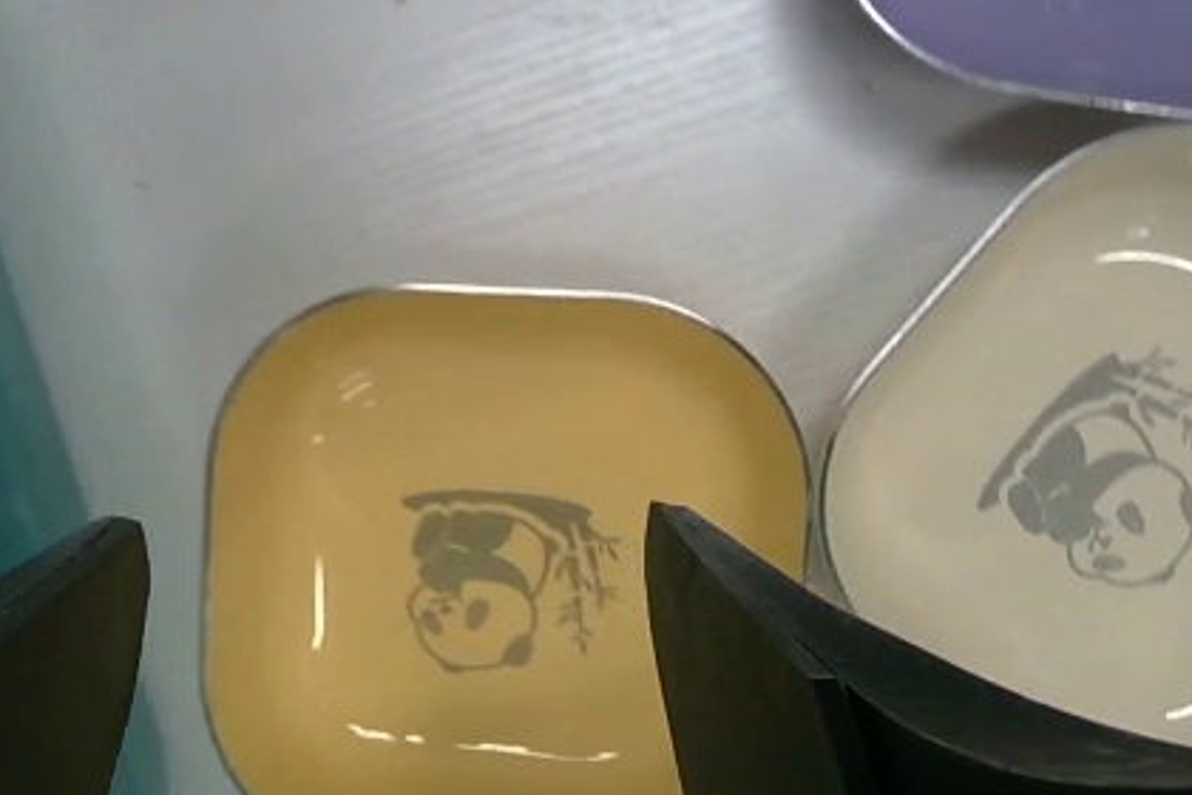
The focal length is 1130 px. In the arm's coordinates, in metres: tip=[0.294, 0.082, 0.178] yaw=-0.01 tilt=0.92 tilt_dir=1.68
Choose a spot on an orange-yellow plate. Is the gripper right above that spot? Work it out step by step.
Orange-yellow plate: at (444, 464)
Going straight down, the gripper lands at: (507, 490)
Gap right in the picture ≈ -0.017 m
Gap up in the picture ≈ 0.007 m
Picture right, in the arm's axes = (cos(yaw), sin(yaw)) = (cos(-0.01), sin(-0.01)) = (1.000, -0.010)
Picture up, in the arm's axes = (-sin(yaw), cos(yaw)) = (0.010, 1.000)
Move = gap right × picture right + gap up × picture up = -0.017 × (1.000, -0.010) + 0.007 × (0.010, 1.000) = (-0.017, 0.007) m
Target = tip + move = (0.294, 0.082) + (-0.017, 0.007) = (0.277, 0.089) m
Length of the move = √((-0.017)² + 0.007²) = 0.018 m
Lined up (within 0.02 m)? 0.018 < 0.02, so yes
